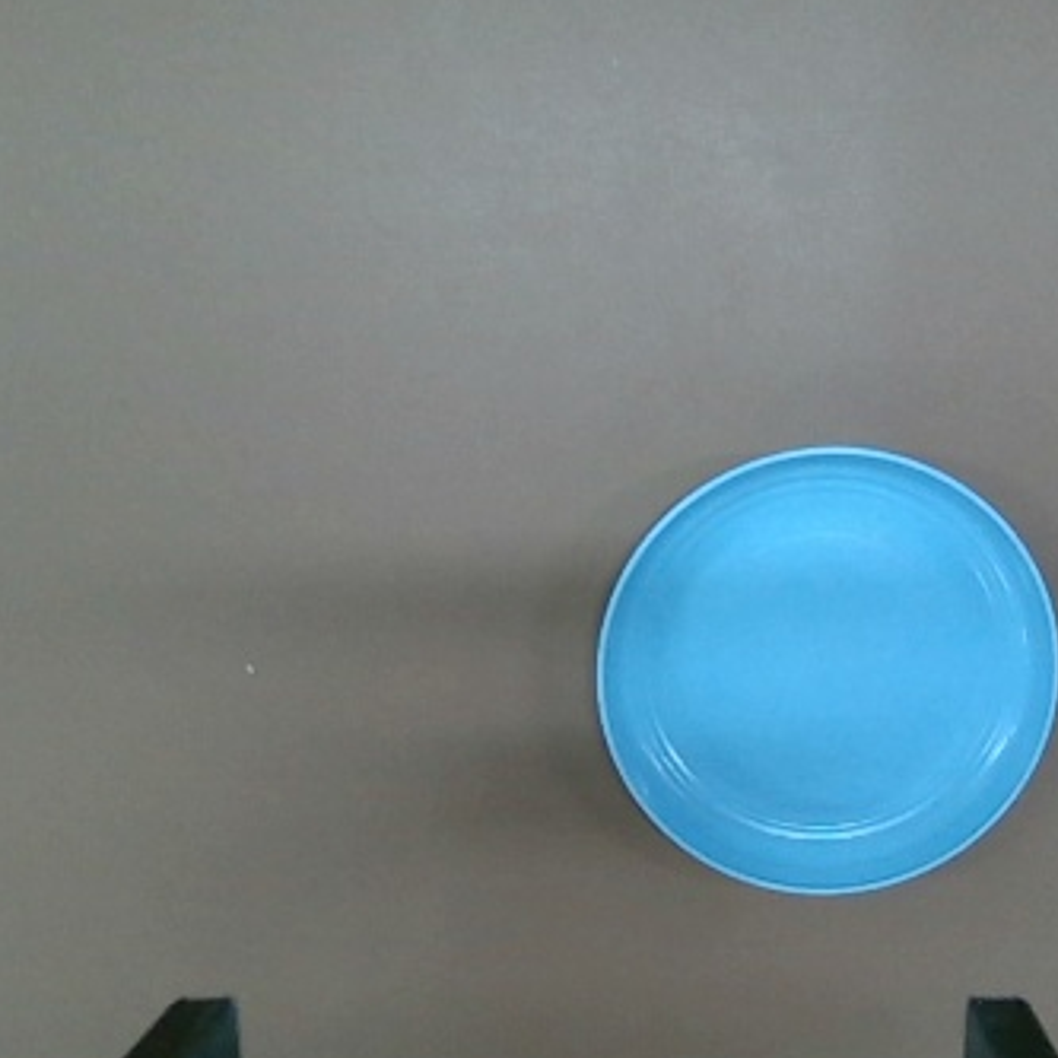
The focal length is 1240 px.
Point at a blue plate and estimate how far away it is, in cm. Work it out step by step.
Position in the image: (834, 649)
Endpoints: (829, 449), (829, 891)
Apparent size = 891 - 449 = 442 px
True size ≈ 19.4 cm
Distance from the camera = focal length * true size / apparent size = 1240 * 19.4 / 442 = 54.4 cm
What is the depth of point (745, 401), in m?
0.527
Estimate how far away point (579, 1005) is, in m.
0.571
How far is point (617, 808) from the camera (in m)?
0.556
